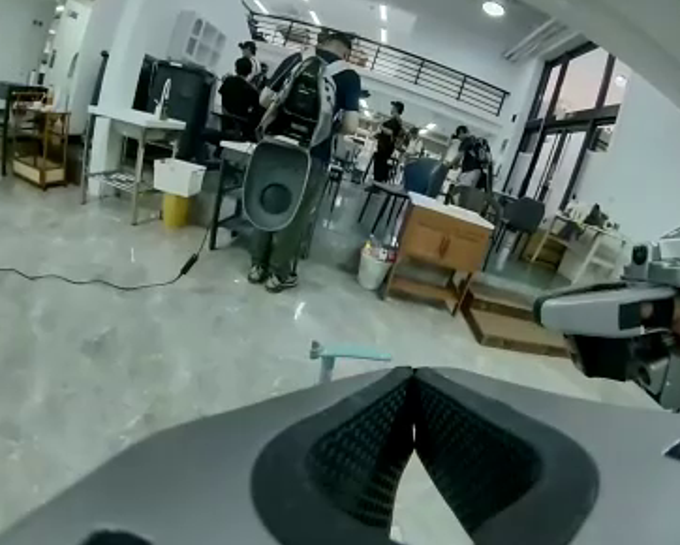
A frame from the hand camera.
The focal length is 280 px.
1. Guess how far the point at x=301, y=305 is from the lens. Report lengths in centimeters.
177 centimeters
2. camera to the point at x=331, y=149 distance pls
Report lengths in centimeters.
148 centimeters
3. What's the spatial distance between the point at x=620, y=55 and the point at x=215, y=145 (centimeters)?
415 centimeters
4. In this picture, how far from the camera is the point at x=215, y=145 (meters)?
2.86 meters
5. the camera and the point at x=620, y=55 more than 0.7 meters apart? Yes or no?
yes
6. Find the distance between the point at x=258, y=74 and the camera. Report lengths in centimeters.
268 centimeters
